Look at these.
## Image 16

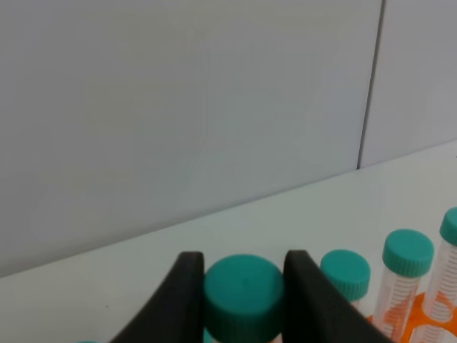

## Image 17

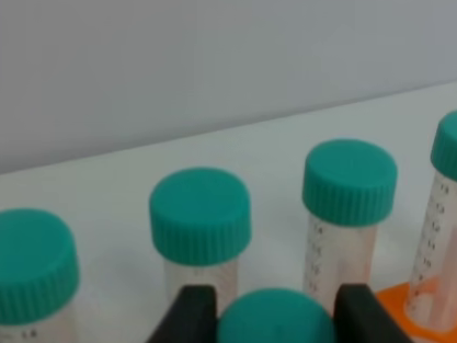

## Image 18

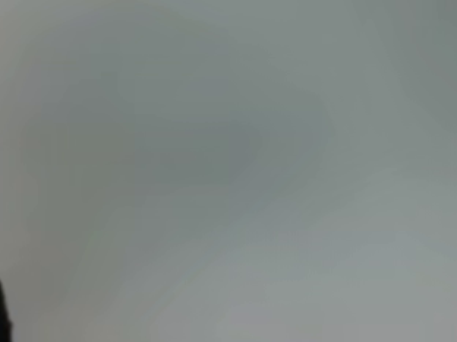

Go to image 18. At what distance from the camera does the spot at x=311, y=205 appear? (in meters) 0.425m
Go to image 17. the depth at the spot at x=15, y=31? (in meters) 0.313m
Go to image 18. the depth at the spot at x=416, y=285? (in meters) 0.400m
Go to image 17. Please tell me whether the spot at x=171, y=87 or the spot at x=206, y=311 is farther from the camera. the spot at x=171, y=87
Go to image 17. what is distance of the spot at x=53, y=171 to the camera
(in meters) 0.338m
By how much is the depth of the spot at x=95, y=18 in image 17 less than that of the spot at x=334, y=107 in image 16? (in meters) 0.098m
